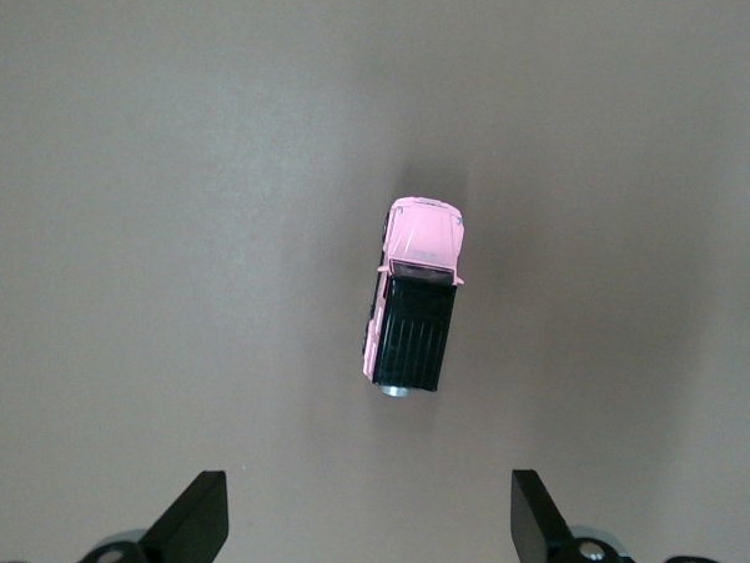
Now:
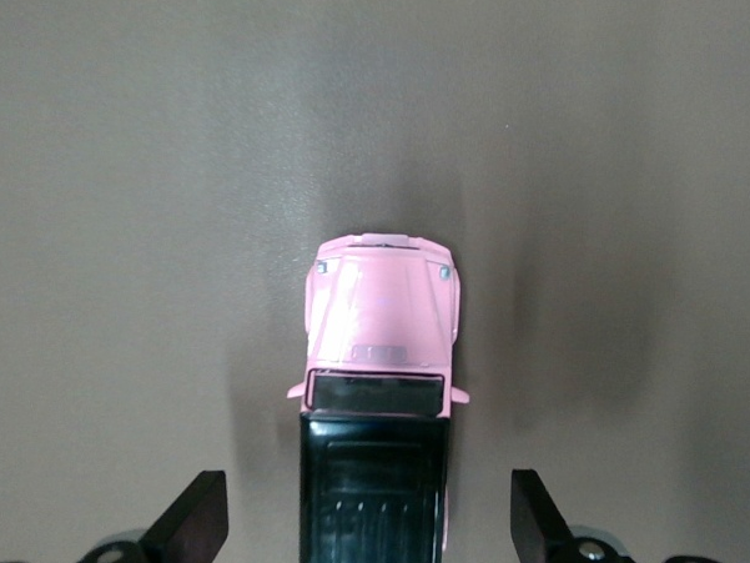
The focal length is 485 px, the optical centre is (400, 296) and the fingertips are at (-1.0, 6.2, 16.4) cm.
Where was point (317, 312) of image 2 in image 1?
[395, 232]
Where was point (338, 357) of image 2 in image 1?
[404, 255]
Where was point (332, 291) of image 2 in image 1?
[403, 223]
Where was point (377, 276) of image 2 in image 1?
[426, 219]
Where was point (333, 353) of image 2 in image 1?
[402, 253]
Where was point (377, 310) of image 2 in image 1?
[425, 235]
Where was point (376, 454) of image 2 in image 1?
[422, 297]
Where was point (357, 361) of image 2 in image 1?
[413, 258]
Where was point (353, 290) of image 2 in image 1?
[414, 224]
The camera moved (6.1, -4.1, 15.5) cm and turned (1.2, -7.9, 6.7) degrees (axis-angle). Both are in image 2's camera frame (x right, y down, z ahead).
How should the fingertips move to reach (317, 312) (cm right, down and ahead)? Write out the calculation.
Same point in image 1: (395, 232)
Lens distortion: small
Without the rotation = (395, 232) rotated by (-1.2, 7.9, -6.7) degrees = (455, 239)
Disparity in x = 455 − 317 = 138 px
Pixels from centre = 455 − 400 = 55 px
Depth = (focal length × move right − pixels from centre × move ahead) / disparity = (485 × 6.1 − 55 × 15.5) / 138 = (2958.5 − 852.5) / 138 = 2106 / 138 = 15.3 cm
Right of the camera = (x − centre x) × depth / focal length = (317 − 400) × 15.3 / 485 = -2.6 cm
Down from the camera = (y − centre y) × depth / focal length = (312 − 296) × 15.3 / 485 = 0.5 cm
Offset = (right, down, depth) − fingertips = (-2.6, 0.5, 15.3) − (-1.0, 6.2, 16.4) = (-1.6, -5.7, -1.1) cm
Between the fingers? no
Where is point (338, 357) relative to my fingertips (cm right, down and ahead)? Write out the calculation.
Same point in image 1: (404, 255)
Lens distortion: small
Without the rotation = (404, 255) rotated by (-1.2, 7.9, -6.7) degrees = (467, 261)
Disparity in x = 467 − 338 = 129 px
Pixels from centre = 467 − 400 = 67 px
Depth = (focal length × move right − pixels from centre × move ahead) / disparity = (485 × 6.1 − 67 × 15.5) / 129 = (2958.5 − 1038.5) / 129 = 1920 / 129 = 14.9 cm
Right of the camera = (x − centre x) × depth / focal length = (338 − 400) × 14.9 / 485 = -1.9 cm
Down from the camera = (y − centre y) × depth / focal length = (357 − 296) × 14.9 / 485 = 1.9 cm
Offset = (right, down, depth) − fingertips = (-1.9, 1.9, 14.9) − (-1.0, 6.2, 16.4) = (-0.9, -4.3, -1.5) cm
Between the fingers? no
